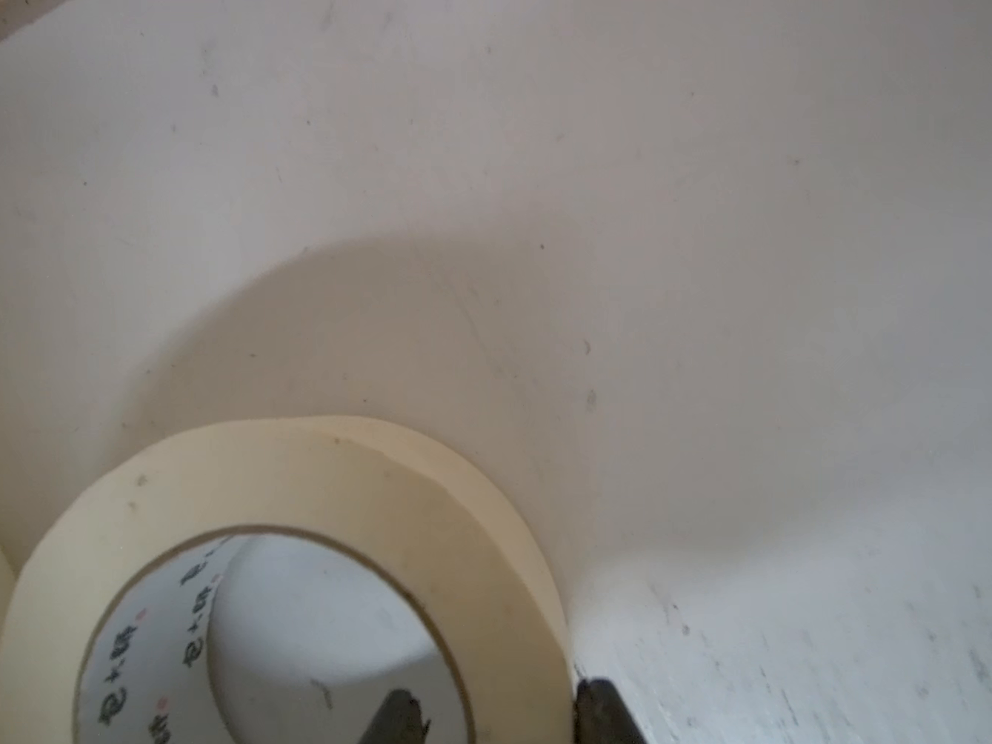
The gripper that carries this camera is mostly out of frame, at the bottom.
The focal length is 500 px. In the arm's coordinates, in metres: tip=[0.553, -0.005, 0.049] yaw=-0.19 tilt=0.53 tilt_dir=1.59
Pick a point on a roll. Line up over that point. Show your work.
Roll: at (306, 476)
Going straight down, the gripper lands at: (487, 720)
Gap right in the picture ≈ -0.030 m
Gap up in the picture ≈ 0.043 m
Picture right, in the arm's axes = (cos(yaw), sin(yaw)) = (cos(-0.19), sin(-0.19)) = (0.982, -0.189)
Picture up, in the arm's axes = (-sin(yaw), cos(yaw)) = (0.189, 0.982)
Move = gap right × picture right + gap up × picture up = -0.030 × (0.982, -0.189) + 0.043 × (0.189, 0.982) = (-0.021, 0.048) m
New position = tip + move = (0.553, -0.005) + (-0.021, 0.048) = (0.532, 0.043) m
Distance to move = √((-0.021)² + 0.048²) = 0.052 m
Lined up to begin with (within 0.02 m)? 0.052 ≥ 0.02, so no
